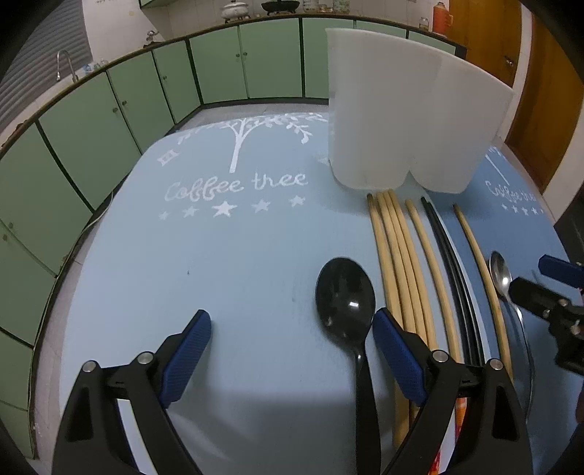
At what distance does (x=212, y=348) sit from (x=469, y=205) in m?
0.238

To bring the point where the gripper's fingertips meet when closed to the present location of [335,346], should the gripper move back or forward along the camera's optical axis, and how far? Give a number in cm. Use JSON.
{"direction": "back", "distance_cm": 2.3}

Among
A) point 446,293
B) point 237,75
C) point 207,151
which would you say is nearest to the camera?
point 446,293

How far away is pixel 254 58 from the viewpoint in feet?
3.996

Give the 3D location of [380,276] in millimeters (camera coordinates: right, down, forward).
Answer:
(53, 17, 129)

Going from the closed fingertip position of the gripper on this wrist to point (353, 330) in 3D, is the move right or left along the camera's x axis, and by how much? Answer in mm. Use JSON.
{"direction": "right", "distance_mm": 30}

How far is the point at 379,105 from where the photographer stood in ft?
0.353

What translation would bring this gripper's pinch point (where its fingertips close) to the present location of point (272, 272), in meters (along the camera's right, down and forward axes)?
(-0.012, -0.021, 0.003)

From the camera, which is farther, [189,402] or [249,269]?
[249,269]

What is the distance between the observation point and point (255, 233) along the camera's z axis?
15.0 cm

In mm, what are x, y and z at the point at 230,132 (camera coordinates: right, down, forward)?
(-74, -139, 235)

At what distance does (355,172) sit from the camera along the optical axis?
15.9cm

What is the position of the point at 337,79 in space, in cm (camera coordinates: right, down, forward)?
(2.8, -10.6, 10.9)

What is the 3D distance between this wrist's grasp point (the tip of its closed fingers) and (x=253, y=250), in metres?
0.044

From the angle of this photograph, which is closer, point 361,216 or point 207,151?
point 361,216

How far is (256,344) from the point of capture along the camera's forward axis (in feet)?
0.361

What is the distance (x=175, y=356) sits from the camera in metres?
0.073

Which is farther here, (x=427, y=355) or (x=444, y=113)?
(x=444, y=113)

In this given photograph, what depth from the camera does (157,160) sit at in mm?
222

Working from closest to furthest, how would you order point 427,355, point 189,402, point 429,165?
point 427,355 < point 189,402 < point 429,165

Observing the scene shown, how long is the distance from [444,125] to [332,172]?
0.341ft

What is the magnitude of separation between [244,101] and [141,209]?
6.087 ft

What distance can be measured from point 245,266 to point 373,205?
0.334ft

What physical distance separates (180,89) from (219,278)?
6.220 ft

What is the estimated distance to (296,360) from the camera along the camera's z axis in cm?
10.5

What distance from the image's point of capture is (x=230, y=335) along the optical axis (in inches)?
4.44

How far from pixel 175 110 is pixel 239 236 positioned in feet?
5.865
